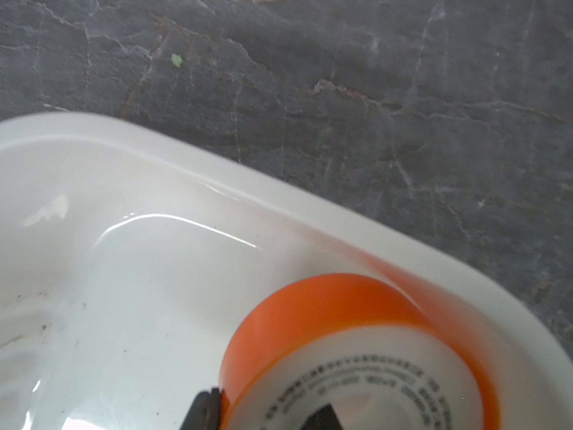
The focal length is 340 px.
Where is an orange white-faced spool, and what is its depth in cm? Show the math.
Location: (336, 342)
Edge pixels: (223, 397), (496, 397)
Apparent size = 496 - 223 = 273 px
True size ≈ 6.5 cm
Distance = focal length × true size / apparent size = 340 × 6.5 / 273 = 8.1 cm
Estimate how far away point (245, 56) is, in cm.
13.8
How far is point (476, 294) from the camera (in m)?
0.066
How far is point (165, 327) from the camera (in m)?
0.131
